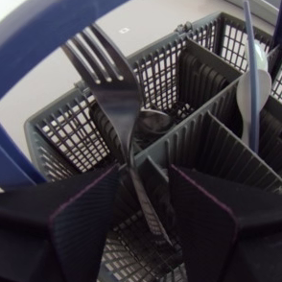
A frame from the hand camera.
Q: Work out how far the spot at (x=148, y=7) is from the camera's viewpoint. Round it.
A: Around 42 cm.
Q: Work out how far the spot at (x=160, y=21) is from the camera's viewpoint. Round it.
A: Around 38 cm.
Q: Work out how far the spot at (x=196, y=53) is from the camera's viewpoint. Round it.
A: Around 19 cm.
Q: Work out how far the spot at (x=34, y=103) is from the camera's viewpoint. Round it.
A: Around 32 cm.
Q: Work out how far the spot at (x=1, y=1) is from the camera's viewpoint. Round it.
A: Around 38 cm.
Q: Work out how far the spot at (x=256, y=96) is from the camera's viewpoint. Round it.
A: Around 15 cm.
